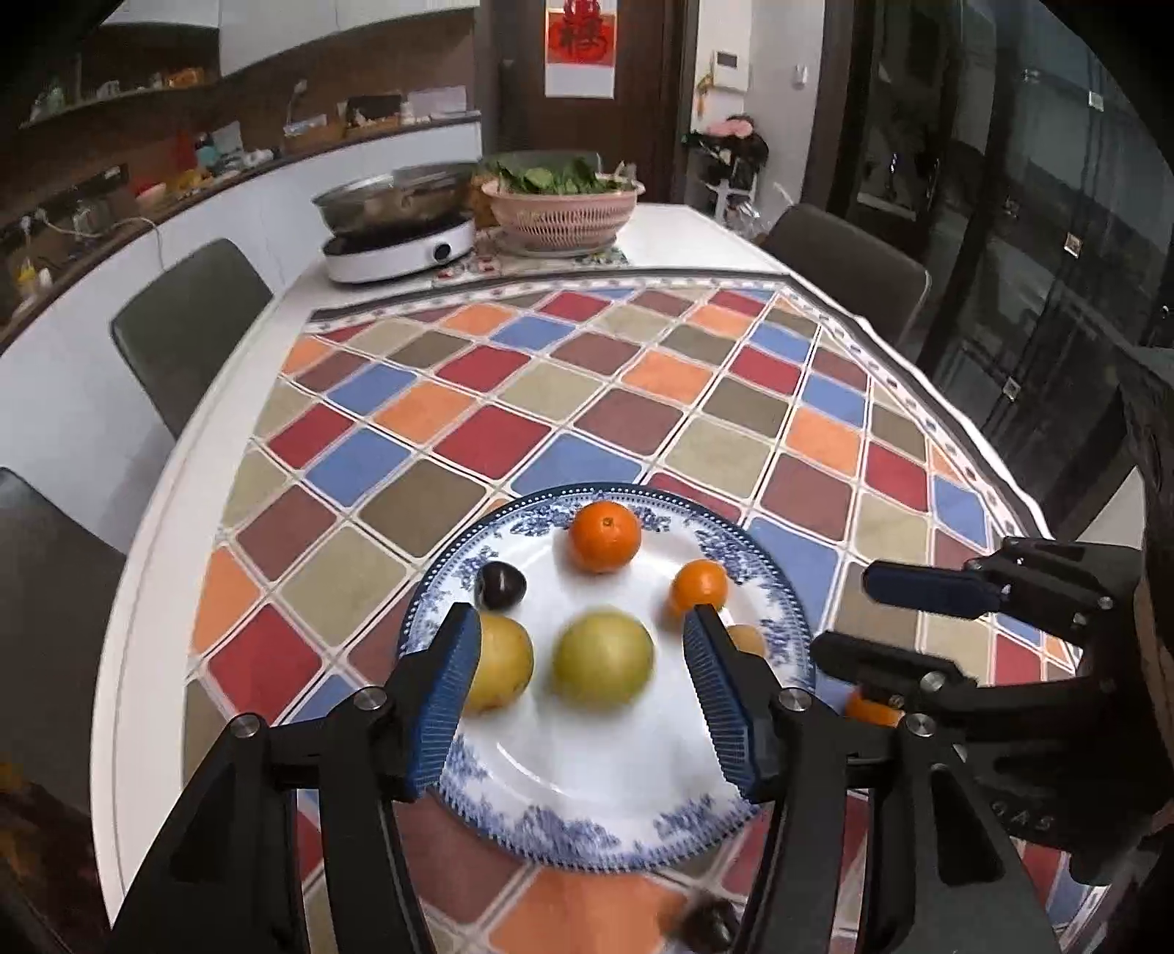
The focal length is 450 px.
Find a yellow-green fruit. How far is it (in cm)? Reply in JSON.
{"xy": [605, 650], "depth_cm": 18.3}
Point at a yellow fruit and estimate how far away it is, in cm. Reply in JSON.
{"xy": [752, 634], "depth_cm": 20.5}
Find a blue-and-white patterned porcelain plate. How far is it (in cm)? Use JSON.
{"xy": [625, 789], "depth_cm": 17.4}
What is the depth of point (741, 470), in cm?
31.5
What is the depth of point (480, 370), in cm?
39.1
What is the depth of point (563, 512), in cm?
27.1
